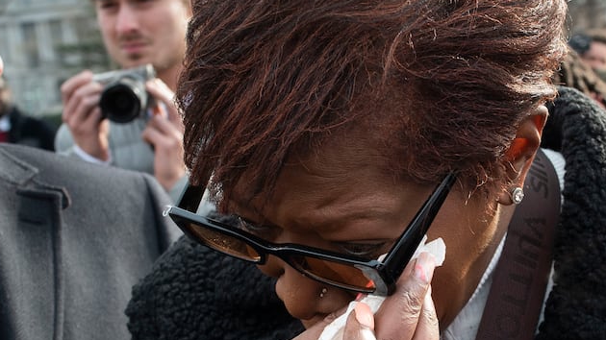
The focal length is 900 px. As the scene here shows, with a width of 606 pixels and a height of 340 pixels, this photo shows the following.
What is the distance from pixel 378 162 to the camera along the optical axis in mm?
1435

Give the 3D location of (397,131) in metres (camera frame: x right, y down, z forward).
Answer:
(0.15, -0.06, 1.43)

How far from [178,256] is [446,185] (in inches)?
29.5

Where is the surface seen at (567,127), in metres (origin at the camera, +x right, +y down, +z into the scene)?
(0.50, -0.08, 1.69)

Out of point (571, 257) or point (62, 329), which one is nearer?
point (571, 257)

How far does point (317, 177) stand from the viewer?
1.44 meters

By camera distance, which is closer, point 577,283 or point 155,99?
point 577,283

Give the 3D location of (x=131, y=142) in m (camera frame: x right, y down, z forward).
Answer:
(-0.81, -0.13, 4.25)

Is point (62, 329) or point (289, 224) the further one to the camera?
point (62, 329)

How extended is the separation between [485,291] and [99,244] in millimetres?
1212

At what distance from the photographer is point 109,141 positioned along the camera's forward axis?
4.34 metres

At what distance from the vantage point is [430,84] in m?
1.41

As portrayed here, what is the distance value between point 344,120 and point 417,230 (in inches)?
8.4

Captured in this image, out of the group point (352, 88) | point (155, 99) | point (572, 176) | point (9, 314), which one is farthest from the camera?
point (155, 99)

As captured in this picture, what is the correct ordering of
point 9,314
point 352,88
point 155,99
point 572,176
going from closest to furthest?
point 352,88 < point 572,176 < point 9,314 < point 155,99

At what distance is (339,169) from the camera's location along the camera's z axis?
1431 millimetres

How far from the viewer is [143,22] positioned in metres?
4.51

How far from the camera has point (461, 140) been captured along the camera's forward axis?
1436 millimetres

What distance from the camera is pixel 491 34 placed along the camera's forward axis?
144 cm

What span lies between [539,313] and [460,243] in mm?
196

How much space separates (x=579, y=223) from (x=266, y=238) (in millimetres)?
559

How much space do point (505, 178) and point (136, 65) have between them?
3.25 meters

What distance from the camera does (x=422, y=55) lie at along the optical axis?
4.59ft
